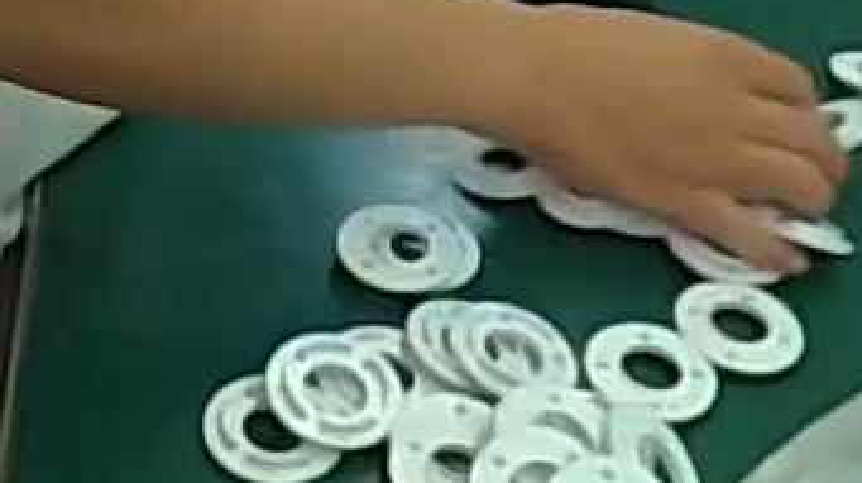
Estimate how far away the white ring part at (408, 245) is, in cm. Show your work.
Endpoints: (335, 251), (482, 251)
Actual size ≈ 5.4 cm
Size in the image = 482 - 335 = 147 px
Focal length ≈ 1700 px
Distance from the camera = focal length · actual size / size in the image = 1700 · 5.4 / 147 = 62.4 cm
